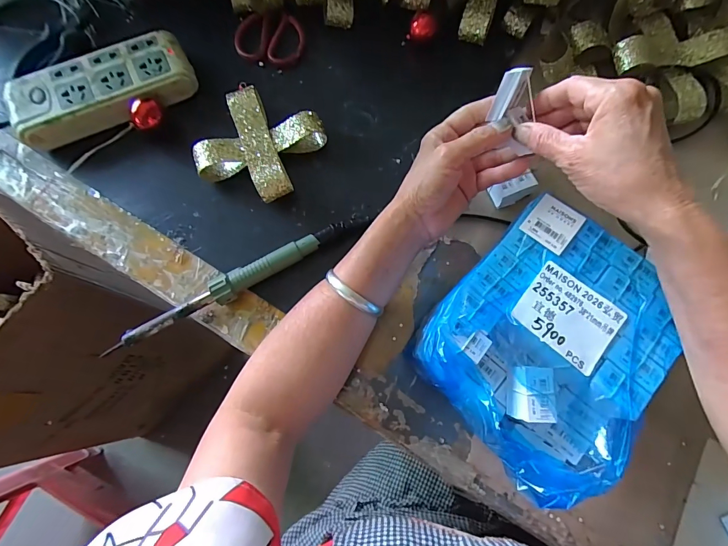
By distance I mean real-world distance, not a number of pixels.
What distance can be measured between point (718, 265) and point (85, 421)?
0.86 metres

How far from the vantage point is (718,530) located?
1.027 feet

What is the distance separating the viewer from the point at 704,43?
0.40 m

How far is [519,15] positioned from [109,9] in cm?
48.6

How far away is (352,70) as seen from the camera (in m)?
0.44

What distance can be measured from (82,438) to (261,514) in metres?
0.74

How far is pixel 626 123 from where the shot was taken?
9.16 inches

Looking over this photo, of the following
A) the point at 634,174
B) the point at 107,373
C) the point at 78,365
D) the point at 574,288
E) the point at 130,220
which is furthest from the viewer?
the point at 107,373

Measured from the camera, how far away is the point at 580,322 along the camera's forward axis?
285mm

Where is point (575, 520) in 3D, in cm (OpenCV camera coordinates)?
(17.8, 20.9, 31.6)

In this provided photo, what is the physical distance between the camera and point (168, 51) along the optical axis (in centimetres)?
40.4

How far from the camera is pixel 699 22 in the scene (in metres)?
0.43

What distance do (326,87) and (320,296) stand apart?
265 mm

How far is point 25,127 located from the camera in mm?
369

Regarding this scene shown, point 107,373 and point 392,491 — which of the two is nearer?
point 392,491

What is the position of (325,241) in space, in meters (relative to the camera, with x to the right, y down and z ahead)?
(-0.038, -0.030, 0.364)

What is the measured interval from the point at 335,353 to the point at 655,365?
24.1 cm

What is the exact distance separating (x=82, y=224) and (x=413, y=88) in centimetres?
38.9

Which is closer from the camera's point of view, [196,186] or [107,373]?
[196,186]

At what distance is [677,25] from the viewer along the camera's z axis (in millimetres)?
427

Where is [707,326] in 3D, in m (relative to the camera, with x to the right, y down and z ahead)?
(0.214, 0.033, 0.233)

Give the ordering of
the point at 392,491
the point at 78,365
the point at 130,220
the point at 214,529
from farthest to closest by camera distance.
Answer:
the point at 78,365 → the point at 392,491 → the point at 130,220 → the point at 214,529

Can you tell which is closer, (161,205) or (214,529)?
(214,529)
